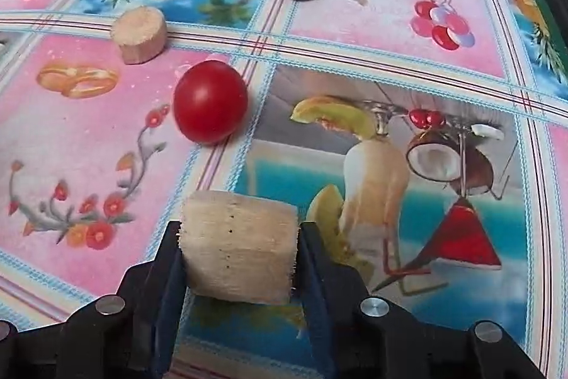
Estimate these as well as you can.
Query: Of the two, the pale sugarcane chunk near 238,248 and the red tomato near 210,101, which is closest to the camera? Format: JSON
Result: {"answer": "pale sugarcane chunk"}
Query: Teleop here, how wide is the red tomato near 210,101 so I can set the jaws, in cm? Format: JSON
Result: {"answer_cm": 3.2}
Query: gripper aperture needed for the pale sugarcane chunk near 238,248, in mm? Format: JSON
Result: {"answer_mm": 33}
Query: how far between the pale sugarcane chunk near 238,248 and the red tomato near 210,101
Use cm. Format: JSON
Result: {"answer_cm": 6.1}
